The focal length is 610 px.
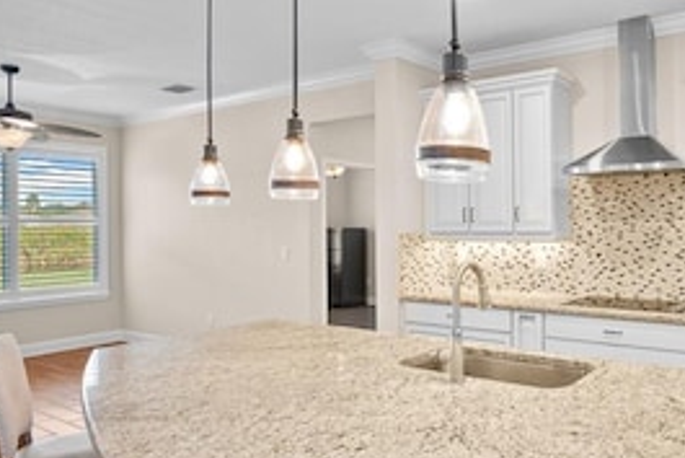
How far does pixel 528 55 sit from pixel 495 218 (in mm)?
1209

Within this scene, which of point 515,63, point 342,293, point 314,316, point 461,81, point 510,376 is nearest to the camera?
point 461,81

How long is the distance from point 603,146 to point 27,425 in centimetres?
314

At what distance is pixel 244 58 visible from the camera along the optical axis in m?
4.96

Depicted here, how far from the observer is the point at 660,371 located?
5.77 ft

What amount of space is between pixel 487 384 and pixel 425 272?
2.75 metres

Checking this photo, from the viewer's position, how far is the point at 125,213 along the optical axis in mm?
7706

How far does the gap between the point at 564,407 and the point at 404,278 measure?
2.93 m

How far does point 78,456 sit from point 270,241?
3.87 m

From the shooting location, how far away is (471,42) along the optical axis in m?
4.15

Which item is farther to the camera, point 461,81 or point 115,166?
point 115,166

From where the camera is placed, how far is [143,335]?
7.50 m

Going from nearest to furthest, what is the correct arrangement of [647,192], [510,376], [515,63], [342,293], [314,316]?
1. [510,376]
2. [647,192]
3. [515,63]
4. [314,316]
5. [342,293]

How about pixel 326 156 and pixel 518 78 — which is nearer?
pixel 518 78

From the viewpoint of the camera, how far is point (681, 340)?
2928mm

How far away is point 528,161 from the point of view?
3.83 meters

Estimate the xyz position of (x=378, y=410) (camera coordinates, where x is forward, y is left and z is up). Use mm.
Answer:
(1626, -117, -473)

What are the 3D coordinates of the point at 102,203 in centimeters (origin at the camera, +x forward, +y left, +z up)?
(766, 253, 31)

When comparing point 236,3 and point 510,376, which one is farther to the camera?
point 236,3

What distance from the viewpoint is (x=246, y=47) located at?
4673mm

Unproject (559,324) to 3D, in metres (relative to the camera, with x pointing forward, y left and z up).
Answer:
(3.45, -1.32, -0.57)

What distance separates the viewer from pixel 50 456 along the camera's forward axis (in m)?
2.23

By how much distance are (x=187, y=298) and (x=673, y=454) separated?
617 cm
